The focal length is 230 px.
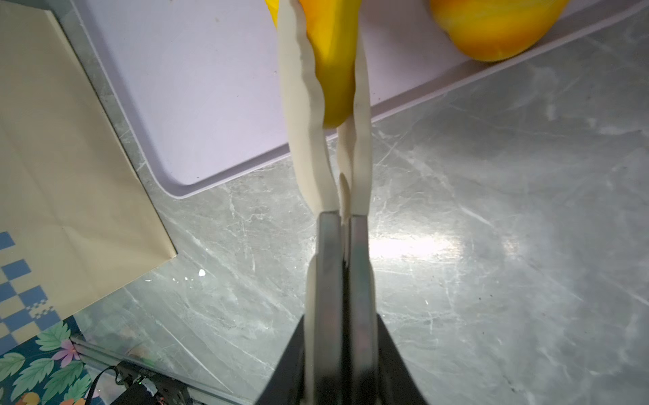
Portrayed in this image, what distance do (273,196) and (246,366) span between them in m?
0.24

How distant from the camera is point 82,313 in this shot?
0.46 m

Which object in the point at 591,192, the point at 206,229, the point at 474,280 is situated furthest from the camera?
the point at 206,229

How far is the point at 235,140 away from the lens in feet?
0.65

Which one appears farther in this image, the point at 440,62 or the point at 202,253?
the point at 202,253

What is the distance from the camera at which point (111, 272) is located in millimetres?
229

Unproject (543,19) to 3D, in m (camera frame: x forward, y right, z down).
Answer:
(0.096, 0.086, -0.070)

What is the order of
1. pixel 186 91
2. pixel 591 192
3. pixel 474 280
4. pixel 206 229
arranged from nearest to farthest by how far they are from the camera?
pixel 591 192 < pixel 474 280 < pixel 186 91 < pixel 206 229

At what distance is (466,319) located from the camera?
0.17 m

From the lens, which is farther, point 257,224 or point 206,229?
point 206,229

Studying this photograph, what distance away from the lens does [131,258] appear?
0.802 ft

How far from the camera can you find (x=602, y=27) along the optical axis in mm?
101

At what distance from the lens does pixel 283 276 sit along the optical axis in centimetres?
22.8

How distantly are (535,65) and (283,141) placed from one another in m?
0.16

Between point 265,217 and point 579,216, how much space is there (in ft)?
0.73

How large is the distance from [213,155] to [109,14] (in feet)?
0.51

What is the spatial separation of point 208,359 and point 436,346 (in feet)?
1.07

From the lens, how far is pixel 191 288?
0.30m

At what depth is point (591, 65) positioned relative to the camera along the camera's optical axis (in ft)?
0.37

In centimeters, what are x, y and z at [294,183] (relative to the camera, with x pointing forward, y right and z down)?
(19.2, -3.8, -1.0)

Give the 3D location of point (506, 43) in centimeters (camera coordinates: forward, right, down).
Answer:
(10.2, 7.5, -6.4)

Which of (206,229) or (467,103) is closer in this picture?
(467,103)

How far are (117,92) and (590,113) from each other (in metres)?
0.37
